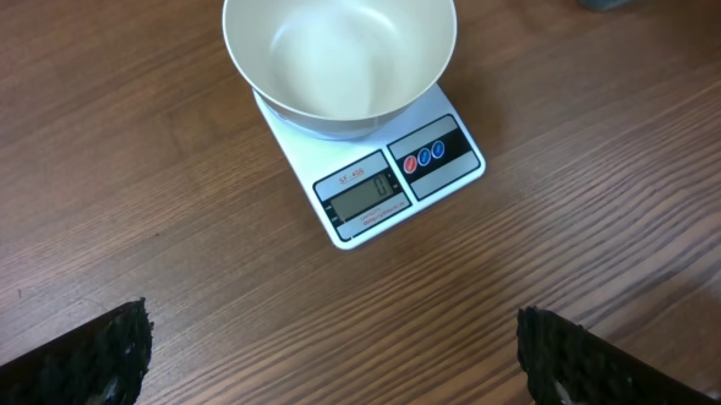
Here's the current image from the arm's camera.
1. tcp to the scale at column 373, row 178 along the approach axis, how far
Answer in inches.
I'd say 9.2 inches.
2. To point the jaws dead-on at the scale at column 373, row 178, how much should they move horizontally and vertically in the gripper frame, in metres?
The gripper should go 0.025 metres to the right and 0.069 metres down.
